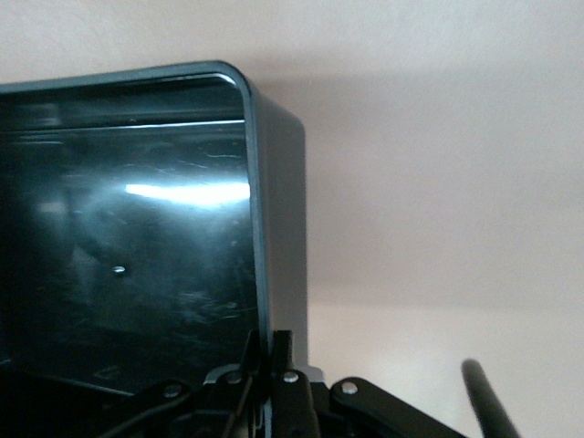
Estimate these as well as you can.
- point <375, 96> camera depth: 32.0 centimeters
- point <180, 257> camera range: 26.2 centimeters
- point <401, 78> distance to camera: 31.0 centimeters
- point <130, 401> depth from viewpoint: 10.5 centimeters
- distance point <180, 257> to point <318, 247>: 17.9 centimeters
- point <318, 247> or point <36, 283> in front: Point <36, 283>
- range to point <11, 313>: 31.5 centimeters
